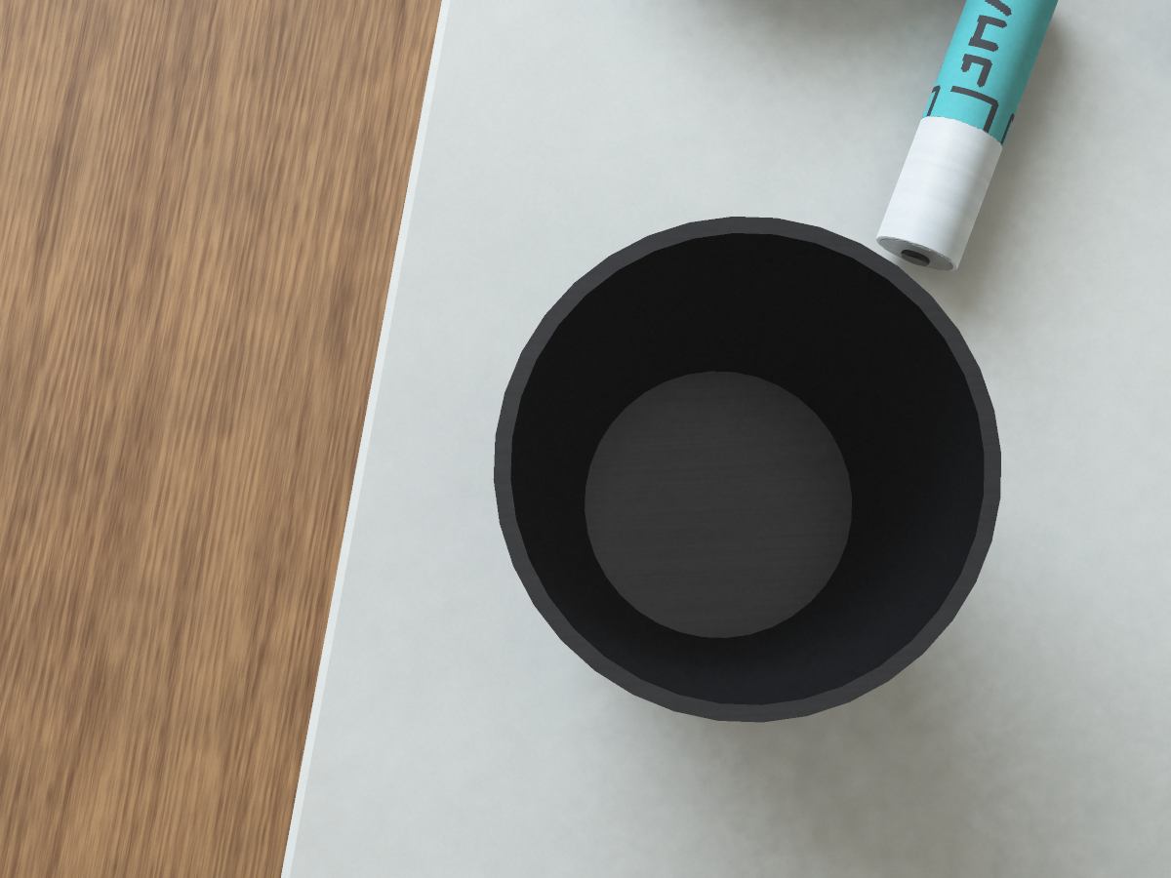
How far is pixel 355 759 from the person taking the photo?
0.51 meters

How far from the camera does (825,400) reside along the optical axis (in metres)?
0.50

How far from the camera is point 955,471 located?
1.450 feet

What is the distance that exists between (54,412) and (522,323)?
94.7 centimetres

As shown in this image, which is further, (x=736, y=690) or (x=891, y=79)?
(x=891, y=79)

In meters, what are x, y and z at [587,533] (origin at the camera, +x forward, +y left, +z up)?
(0.511, -0.001, -0.020)

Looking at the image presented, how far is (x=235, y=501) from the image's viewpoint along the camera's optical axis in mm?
1414

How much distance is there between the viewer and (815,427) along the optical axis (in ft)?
1.69

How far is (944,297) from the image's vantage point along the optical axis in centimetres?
52.1

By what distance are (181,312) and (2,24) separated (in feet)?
0.67

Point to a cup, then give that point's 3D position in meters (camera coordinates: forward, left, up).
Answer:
(747, 469), at (0.513, -0.034, -0.007)

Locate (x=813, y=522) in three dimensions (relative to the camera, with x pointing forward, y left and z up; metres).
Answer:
(0.512, -0.048, -0.018)

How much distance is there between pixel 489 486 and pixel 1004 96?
136 millimetres

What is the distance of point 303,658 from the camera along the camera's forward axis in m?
1.41

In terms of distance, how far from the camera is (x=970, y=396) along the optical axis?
0.43m

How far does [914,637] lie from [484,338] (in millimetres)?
137

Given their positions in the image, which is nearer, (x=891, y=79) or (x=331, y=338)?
(x=891, y=79)
